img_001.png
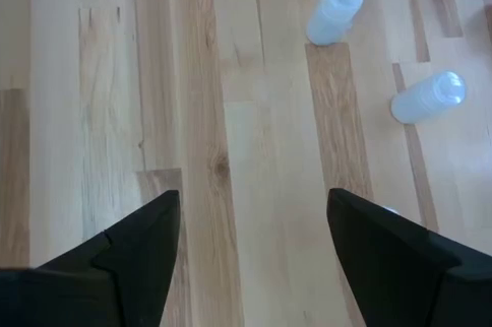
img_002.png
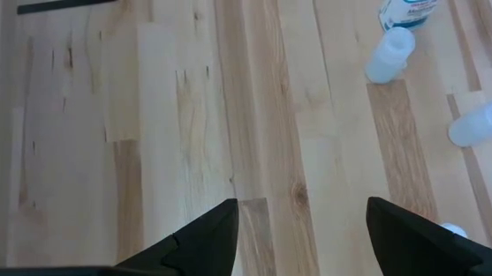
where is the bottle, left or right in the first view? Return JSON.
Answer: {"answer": "right"}
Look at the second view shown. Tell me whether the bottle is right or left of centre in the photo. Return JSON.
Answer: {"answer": "right"}
